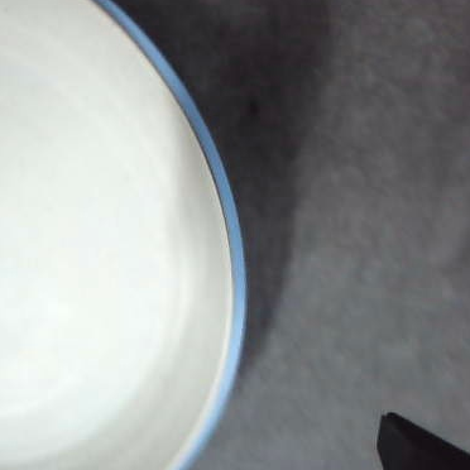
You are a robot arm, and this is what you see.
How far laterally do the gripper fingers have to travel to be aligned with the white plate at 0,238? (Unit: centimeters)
Laterally, the white plate at 0,238 lies away from the gripper tips by 6.1 centimeters left.
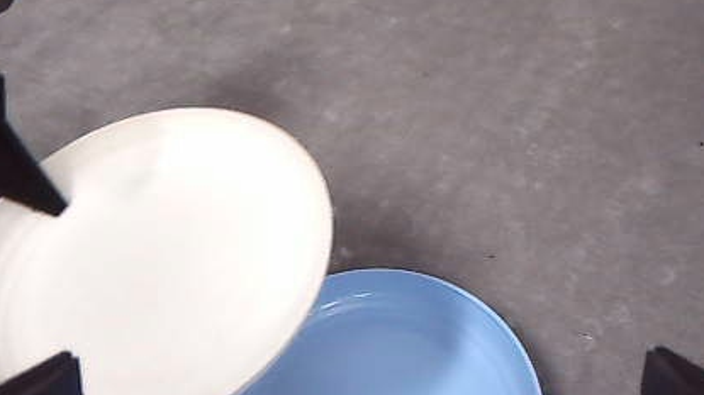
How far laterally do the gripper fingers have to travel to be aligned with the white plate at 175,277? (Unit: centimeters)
Laterally, the white plate at 175,277 lies away from the gripper tips by 9.7 centimeters left.
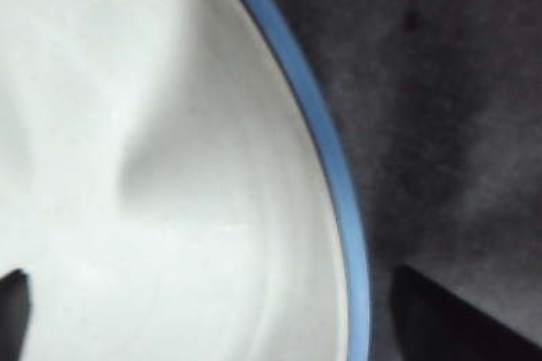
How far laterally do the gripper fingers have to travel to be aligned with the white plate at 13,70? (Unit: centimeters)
Laterally, the white plate at 13,70 lies away from the gripper tips by 4.2 centimeters left.
